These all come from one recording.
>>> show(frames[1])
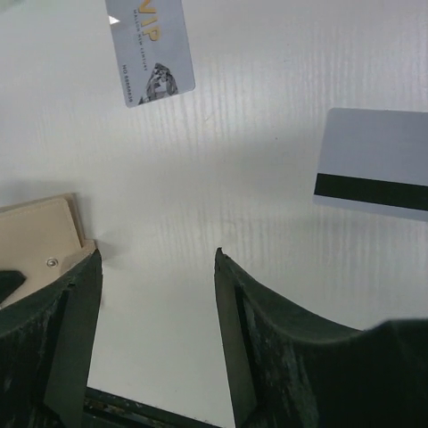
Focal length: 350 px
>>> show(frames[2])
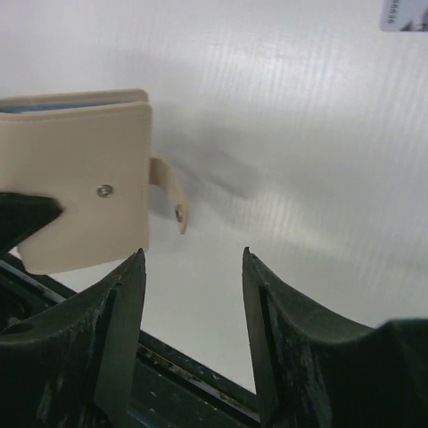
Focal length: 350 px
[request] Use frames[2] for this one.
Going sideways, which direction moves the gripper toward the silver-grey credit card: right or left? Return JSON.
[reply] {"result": "right"}
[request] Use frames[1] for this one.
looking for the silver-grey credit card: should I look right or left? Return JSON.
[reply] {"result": "left"}
